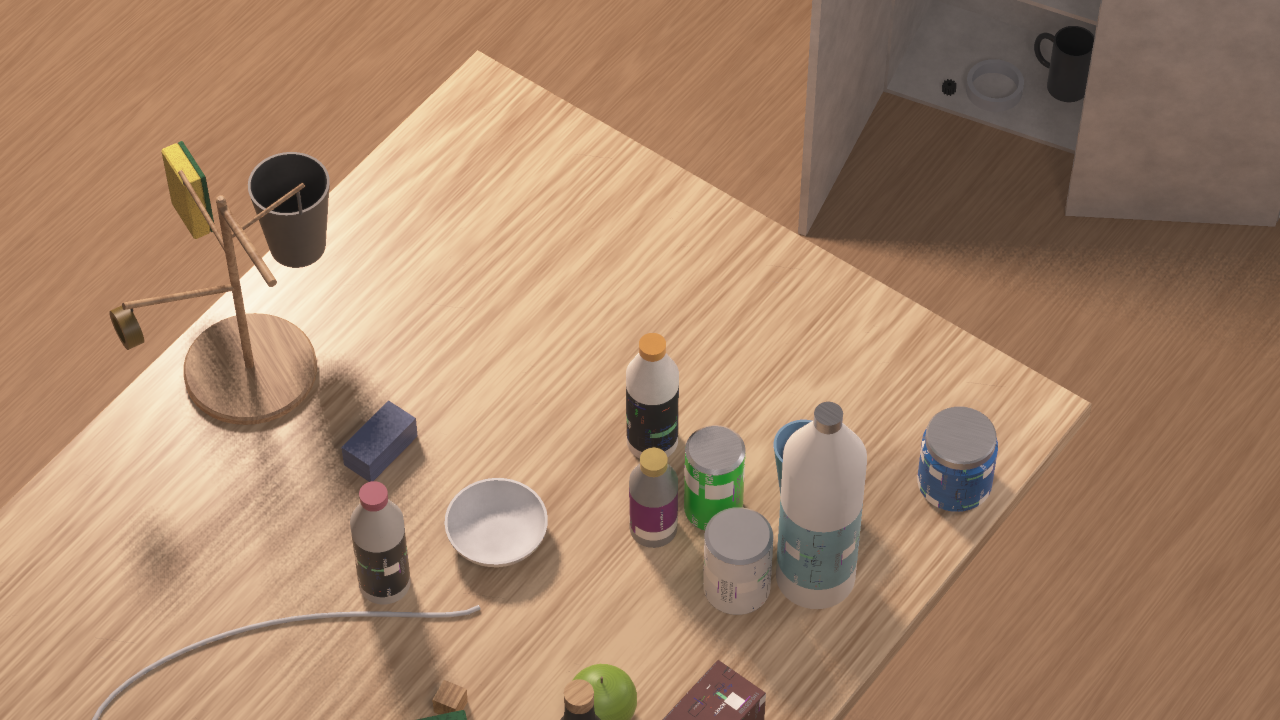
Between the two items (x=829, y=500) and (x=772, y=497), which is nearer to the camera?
(x=829, y=500)

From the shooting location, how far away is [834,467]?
3.244 meters

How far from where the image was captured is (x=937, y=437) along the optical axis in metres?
3.460

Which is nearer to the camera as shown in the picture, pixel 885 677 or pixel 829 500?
pixel 829 500

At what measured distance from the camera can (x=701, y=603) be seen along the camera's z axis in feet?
11.314

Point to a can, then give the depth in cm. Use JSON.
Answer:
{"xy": [713, 473], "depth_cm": 340.6}

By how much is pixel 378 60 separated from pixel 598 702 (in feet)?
6.852

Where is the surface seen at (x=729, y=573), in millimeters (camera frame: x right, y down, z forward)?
(96, 229, 3369)

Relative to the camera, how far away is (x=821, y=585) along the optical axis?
11.168ft

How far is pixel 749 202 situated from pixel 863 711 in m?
0.937

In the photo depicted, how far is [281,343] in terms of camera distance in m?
3.641

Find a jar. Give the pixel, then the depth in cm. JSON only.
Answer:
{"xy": [957, 459], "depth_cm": 344.2}

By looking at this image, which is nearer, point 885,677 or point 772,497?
point 772,497

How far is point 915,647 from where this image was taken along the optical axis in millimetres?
4506

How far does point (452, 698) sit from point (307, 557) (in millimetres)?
260

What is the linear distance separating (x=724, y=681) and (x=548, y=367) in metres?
0.571

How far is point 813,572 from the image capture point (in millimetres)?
3383

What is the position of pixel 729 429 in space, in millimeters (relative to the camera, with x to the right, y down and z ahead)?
(98, 76, 3437)

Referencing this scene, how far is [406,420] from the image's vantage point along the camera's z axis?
11.647ft
